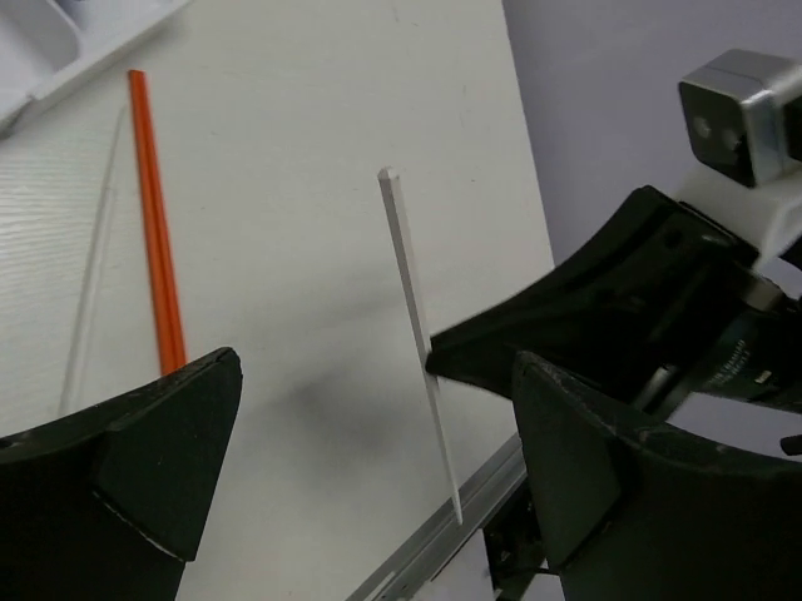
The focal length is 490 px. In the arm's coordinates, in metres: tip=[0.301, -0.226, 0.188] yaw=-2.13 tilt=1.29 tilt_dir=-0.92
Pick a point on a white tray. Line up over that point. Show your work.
White tray: pixel (57, 43)
Where the gripper would land: (123, 384)
Offset right in the picture ≈ -0.061 m
Offset up in the picture ≈ 0.154 m
Picture right, in the arm's axes = (cos(yaw), sin(yaw)) = (cos(-2.13), sin(-2.13)) = (-0.531, -0.848)
Picture up, in the arm's axes = (-sin(yaw), cos(yaw)) = (0.848, -0.531)
Move = offset right × picture right + offset up × picture up = -0.061 × (-0.531, -0.848) + 0.154 × (0.848, -0.531) = (0.163, -0.030) m
New position = tip + move = (0.301, -0.226) + (0.163, -0.030) = (0.464, -0.256) m
Length of the move = √(0.163² + (-0.030)²) = 0.166 m
Already lined up (within 0.02 m)? 0.166 ≥ 0.02, so no
